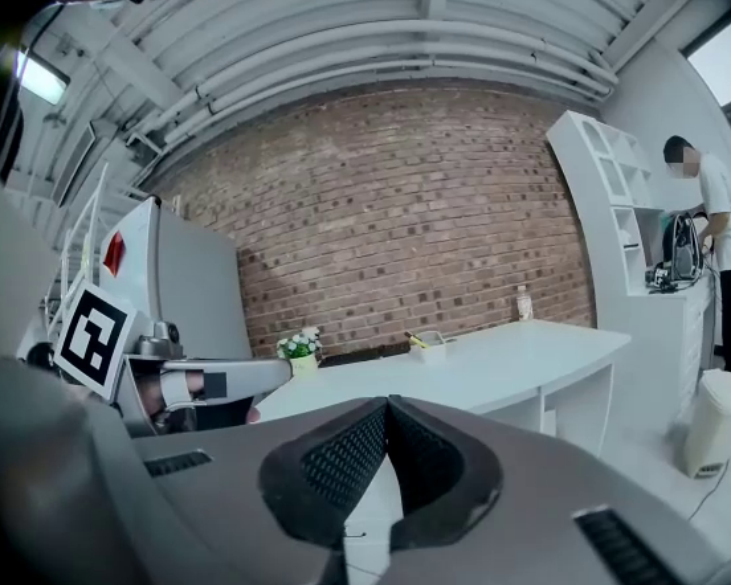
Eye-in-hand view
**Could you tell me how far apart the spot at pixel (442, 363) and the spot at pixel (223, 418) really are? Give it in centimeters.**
64.6 cm.

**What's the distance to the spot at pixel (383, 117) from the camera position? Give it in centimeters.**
101.4 cm.

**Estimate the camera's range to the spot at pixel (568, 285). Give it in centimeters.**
85.2 cm.

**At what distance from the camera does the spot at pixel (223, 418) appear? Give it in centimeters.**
14.5 cm.

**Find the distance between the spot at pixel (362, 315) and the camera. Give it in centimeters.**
100.8 cm.

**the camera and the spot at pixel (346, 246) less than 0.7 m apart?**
No.

